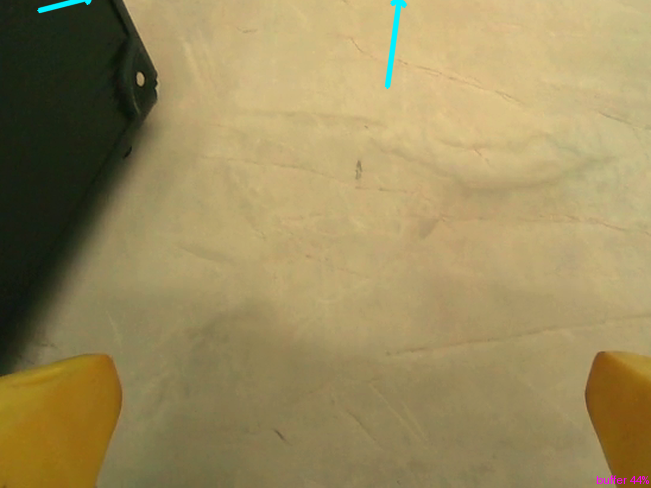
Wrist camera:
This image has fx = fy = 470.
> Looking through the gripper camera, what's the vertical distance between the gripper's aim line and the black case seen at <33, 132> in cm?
Up: 2.6 centimeters
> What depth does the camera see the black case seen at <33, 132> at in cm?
Approx. 15.7 centimeters
